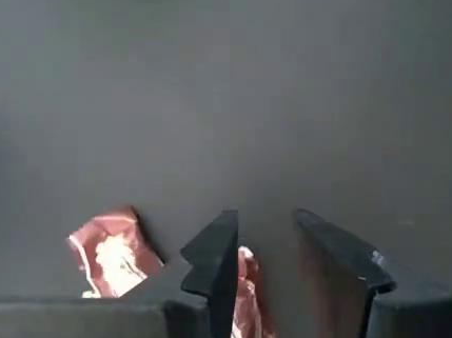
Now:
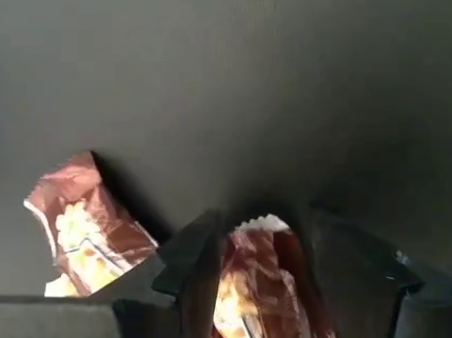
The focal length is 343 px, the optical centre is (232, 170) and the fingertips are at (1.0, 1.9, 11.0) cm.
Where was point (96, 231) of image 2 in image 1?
[129, 253]
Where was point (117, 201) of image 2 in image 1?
[143, 237]
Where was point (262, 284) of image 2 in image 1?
[244, 301]
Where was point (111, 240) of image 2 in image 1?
[138, 259]
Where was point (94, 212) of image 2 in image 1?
[129, 241]
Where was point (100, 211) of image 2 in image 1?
[134, 240]
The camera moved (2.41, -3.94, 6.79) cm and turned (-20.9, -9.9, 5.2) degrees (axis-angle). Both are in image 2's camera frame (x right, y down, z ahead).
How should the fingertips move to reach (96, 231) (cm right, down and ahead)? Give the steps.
Match in image 1: (129, 253)
Lens distortion: small
Corrected for the turn = (129, 253) rotated by (20.9, 9.9, -5.2) degrees = (195, 131)
Shift in y = 131 − 231 = -100 px
Pixels from centre = 131 − 170 = -39 px
Depth = (focal length × move down − pixels from centre × move ahead) ÷ shift = (343 × (-3.94) − (-39) × 6.79) ÷ (-100) = (-1351.42 − (-264.81)) ÷ (-100) = -1086.61 ÷ (-100) = 10.9 cm
Right of the camera = (x − centre x) × depth ÷ focal length = (96 − 232) × 10.9 ÷ 343 = -4.3 cm
Down from the camera = (y − centre y) × depth ÷ focal length = (231 − 170) × 10.9 ÷ 343 = 1.9 cm
From the fingertips = (right, down, depth) − fingertips = (-4.3, 1.9, 10.9) − (1.0, 1.9, 11.0) = (-5.3, 0.0, -0.1) cm
Between the fingers? no
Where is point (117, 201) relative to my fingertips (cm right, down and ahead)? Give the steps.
Match in image 1: (143, 237)
Lens distortion: small
Corrected for the turn = (143, 237) rotated by (20.9, 9.9, -5.2) degrees = (206, 115)
Shift in x = 206 − 117 = 89 px
Pixels from centre = 206 − 232 = -26 px
Depth = (focal length × move right − pixels from centre × move ahead) ÷ shift = (343 × 2.41 − (-26) × 6.79) ÷ 89 = (826.63 − (-176.54)) ÷ 89 = 1003.17 ÷ 89 = 11.3 cm
Right of the camera = (x − centre x) × depth ÷ focal length = (117 − 232) × 11.3 ÷ 343 = -3.8 cm
Down from the camera = (y − centre y) × depth ÷ focal length = (201 − 170) × 11.3 ÷ 343 = 1.0 cm
From the fingertips = (right, down, depth) − fingertips = (-3.8, 1.0, 11.3) − (1.0, 1.9, 11.0) = (-4.8, -0.9, 0.3) cm
Between the fingers? maybe
